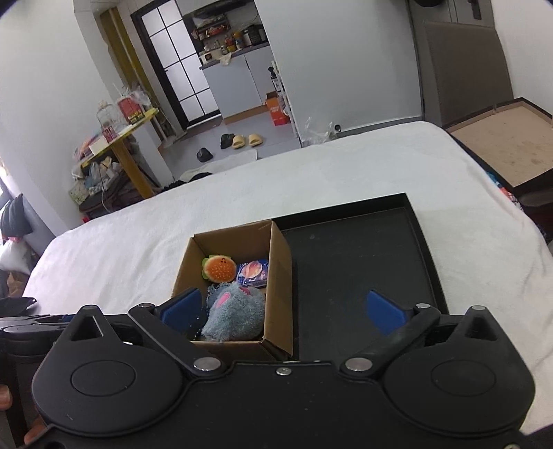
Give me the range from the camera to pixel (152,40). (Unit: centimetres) Around 232.1cm
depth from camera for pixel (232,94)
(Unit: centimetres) Around 256.1cm
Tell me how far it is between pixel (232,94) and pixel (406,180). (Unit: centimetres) Around 260.3cm
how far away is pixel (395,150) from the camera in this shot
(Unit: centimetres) Around 62.7cm
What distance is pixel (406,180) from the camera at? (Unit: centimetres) Around 53.1cm
